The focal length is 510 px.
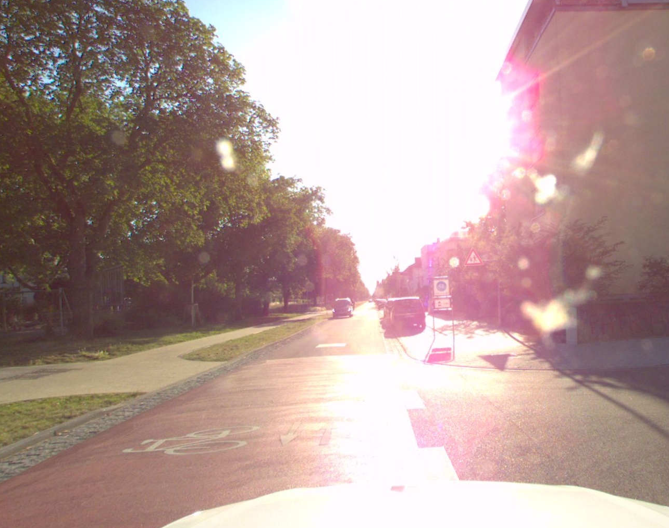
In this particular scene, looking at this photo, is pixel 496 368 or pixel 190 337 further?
pixel 190 337

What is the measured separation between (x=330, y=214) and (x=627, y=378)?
47.6 metres

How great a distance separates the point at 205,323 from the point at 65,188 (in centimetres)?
1758

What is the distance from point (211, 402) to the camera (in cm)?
840

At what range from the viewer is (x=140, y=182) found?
15900 millimetres

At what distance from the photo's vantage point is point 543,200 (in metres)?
23.3

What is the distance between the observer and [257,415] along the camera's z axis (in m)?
6.87

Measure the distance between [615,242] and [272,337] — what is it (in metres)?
16.0

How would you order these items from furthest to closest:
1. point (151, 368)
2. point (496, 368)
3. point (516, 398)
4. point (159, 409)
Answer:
1. point (151, 368)
2. point (496, 368)
3. point (159, 409)
4. point (516, 398)

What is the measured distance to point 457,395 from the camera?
7.28 meters

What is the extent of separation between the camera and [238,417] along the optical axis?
6938mm

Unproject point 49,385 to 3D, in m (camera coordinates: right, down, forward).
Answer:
(-5.65, 2.48, 11.41)

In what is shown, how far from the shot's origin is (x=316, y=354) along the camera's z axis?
15.3 meters

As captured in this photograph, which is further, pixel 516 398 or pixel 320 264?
pixel 320 264

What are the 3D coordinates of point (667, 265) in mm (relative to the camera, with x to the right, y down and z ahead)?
(12630, 37, 17272)

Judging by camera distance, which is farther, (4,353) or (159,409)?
(4,353)

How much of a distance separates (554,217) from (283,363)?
1473 centimetres

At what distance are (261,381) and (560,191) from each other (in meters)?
16.4

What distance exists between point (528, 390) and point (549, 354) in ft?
14.4

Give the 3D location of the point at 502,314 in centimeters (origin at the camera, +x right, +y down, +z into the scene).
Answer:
(820, 244, 2348)

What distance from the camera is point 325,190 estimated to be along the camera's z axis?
54.2 metres

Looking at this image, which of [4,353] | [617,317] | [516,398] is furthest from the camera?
[4,353]

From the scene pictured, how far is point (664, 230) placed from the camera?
19.7m
